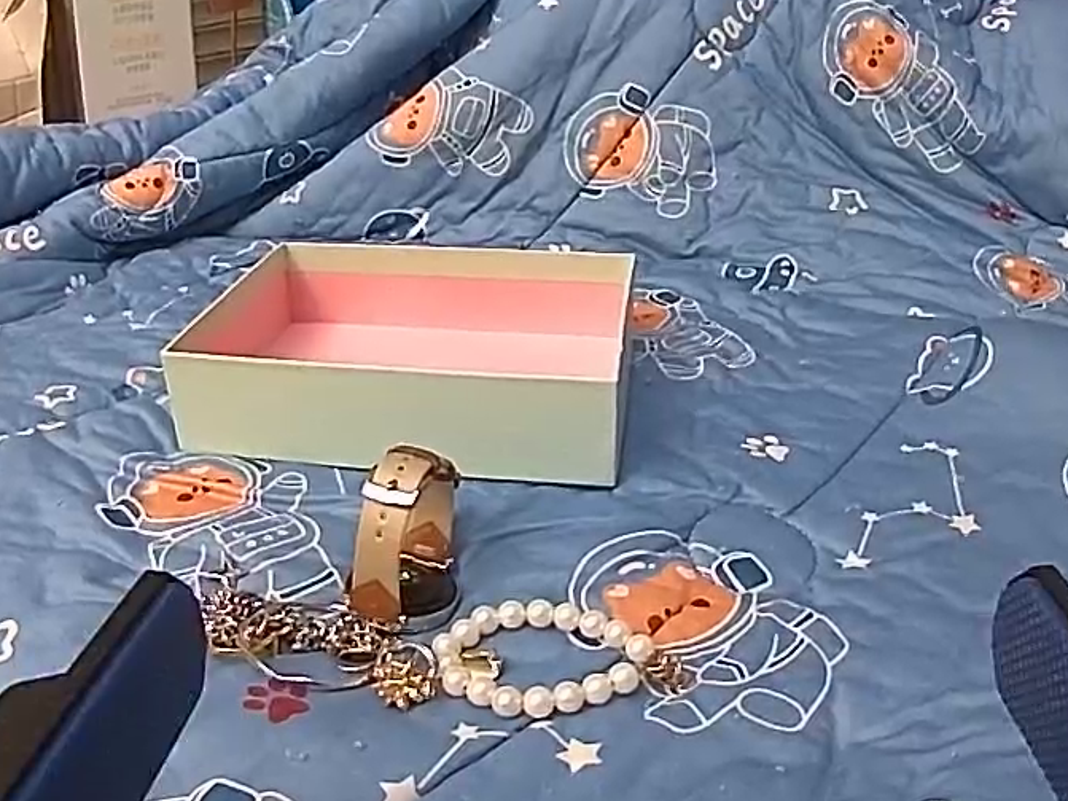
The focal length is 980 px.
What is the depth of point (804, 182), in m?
0.667
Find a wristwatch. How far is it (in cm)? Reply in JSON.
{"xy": [406, 524], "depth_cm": 30.3}
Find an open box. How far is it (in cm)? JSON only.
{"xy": [403, 422], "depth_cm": 39.4}
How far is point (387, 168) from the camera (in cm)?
66.8
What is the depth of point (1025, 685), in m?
0.099
